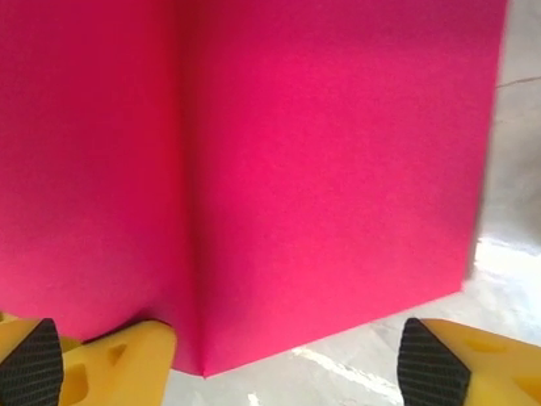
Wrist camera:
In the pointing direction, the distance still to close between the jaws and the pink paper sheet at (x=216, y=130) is 7 cm.
